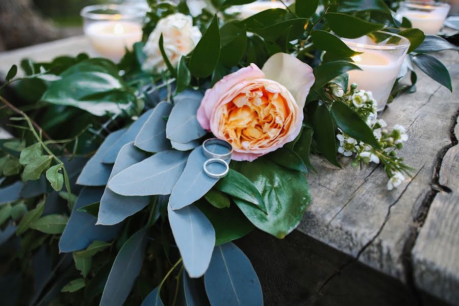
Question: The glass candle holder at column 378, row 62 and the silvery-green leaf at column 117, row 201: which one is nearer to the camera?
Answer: That would be the silvery-green leaf.

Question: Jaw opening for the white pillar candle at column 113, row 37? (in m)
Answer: 0.059 m, roughly.

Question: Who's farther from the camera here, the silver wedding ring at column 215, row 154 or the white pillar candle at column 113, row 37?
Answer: I'd go with the white pillar candle.

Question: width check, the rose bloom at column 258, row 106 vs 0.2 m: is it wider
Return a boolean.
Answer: false

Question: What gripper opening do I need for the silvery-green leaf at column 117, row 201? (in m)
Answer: Close to 0.031 m.

